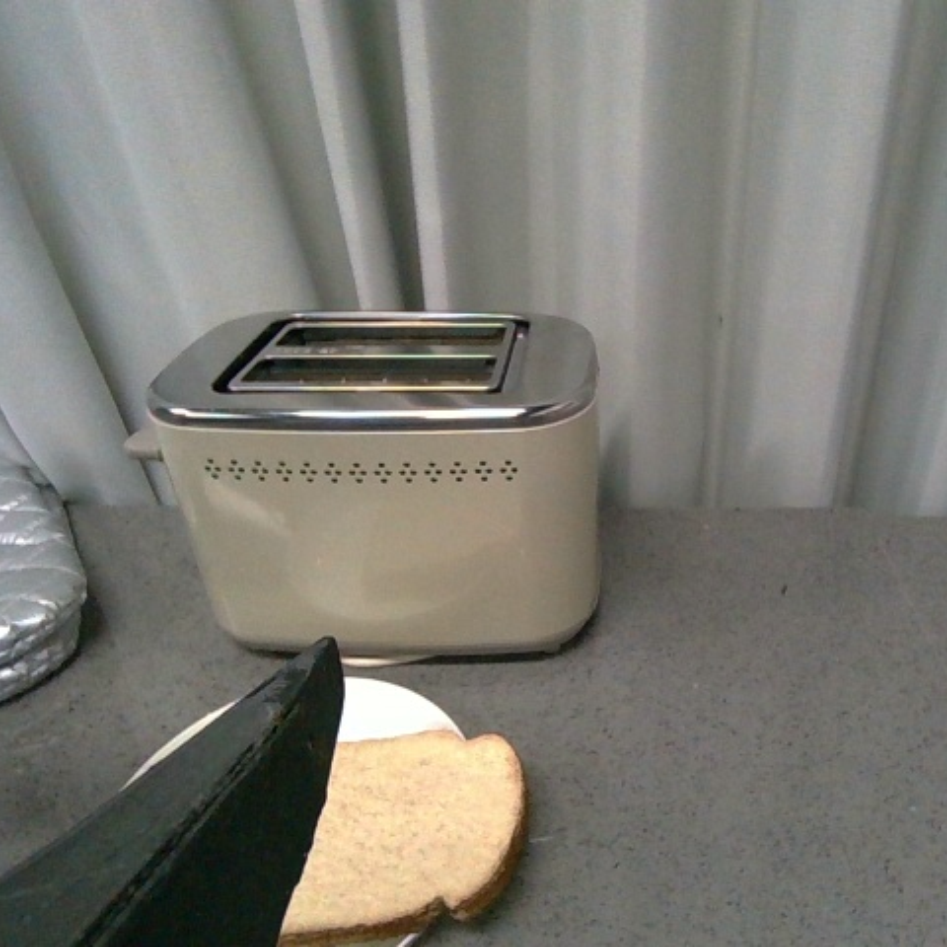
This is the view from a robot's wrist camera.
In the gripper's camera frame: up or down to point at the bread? down
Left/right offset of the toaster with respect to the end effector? 117 mm left
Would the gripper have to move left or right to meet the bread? left
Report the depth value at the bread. 376 mm
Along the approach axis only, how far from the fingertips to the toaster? 291 mm
